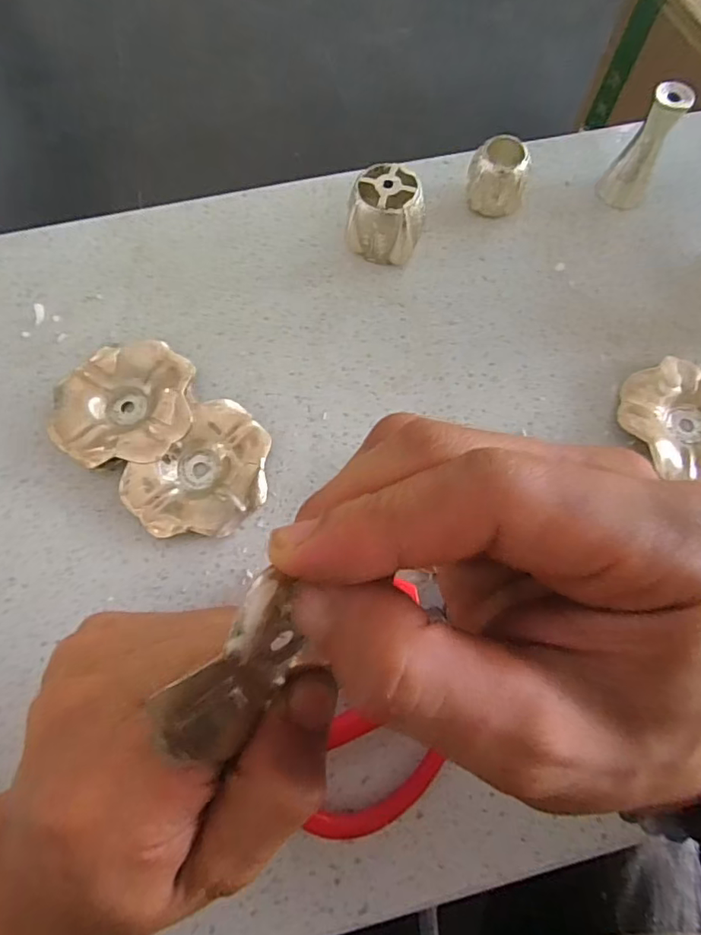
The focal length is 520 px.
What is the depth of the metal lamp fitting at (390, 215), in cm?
27.6
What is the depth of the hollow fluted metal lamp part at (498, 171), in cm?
28.9
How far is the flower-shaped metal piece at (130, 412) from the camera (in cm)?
25.4
